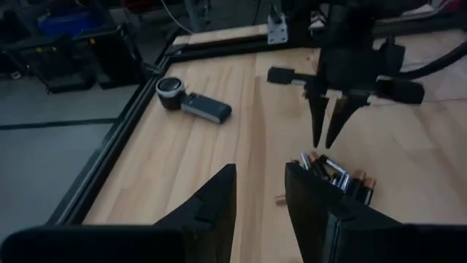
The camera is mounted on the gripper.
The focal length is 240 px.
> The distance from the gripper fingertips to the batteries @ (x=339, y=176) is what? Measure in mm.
approx. 256 mm
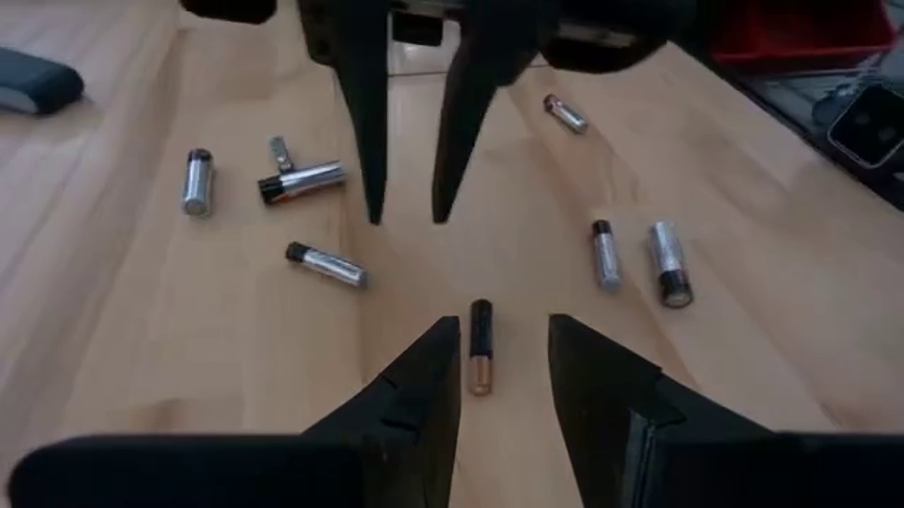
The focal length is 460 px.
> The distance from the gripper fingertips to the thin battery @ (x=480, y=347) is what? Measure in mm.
approx. 90 mm
